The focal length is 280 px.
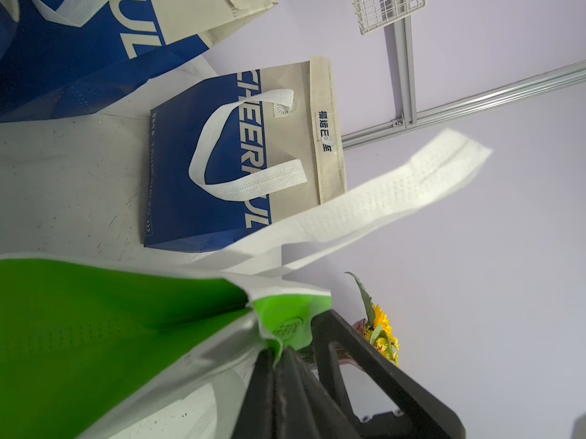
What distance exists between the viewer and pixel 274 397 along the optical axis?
0.255 ft

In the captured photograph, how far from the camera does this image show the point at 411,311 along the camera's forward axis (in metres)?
0.684

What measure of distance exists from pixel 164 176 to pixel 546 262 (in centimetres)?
74.8

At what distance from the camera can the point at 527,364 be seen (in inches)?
22.95

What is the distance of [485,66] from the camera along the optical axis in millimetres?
663

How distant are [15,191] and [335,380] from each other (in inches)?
12.39

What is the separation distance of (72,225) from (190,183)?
130mm

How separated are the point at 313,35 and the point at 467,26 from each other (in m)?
0.310

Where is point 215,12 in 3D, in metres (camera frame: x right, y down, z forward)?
(-0.055, -0.138, 0.192)

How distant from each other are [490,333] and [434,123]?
49.9 cm

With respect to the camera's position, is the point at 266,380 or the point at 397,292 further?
the point at 397,292

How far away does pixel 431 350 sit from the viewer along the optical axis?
648 millimetres

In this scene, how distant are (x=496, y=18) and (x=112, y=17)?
2.271ft

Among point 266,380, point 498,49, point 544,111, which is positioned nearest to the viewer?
point 266,380

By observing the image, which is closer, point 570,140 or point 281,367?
point 281,367

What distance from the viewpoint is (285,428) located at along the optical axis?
0.211 ft

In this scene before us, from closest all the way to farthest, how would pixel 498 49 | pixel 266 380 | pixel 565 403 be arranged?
pixel 266 380 < pixel 565 403 < pixel 498 49

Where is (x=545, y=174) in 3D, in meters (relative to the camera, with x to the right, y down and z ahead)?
(0.562, -0.097, 0.658)

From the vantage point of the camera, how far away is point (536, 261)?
62.2 centimetres

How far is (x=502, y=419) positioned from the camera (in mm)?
576

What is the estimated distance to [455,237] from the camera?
0.692 metres

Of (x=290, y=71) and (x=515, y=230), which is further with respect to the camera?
(x=515, y=230)

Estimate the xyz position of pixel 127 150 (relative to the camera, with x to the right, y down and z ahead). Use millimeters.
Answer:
(-226, -89, 368)
